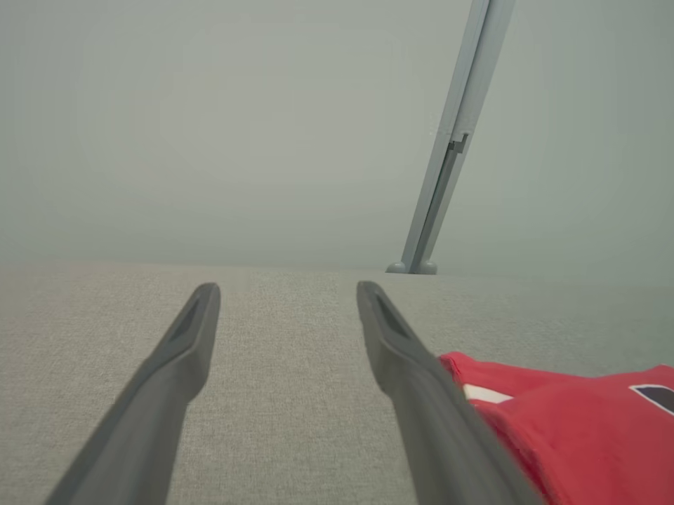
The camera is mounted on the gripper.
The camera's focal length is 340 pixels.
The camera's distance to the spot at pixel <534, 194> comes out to 0.751 m.
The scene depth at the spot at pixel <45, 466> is 0.151 m.
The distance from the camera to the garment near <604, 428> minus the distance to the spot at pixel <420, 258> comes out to -0.583 m.
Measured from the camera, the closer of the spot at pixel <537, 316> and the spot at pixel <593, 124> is the spot at pixel <537, 316>.
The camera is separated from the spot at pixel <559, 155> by 0.723 m.
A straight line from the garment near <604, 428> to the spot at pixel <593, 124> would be 0.712 m long.
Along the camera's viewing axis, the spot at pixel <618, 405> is 0.201 m out.
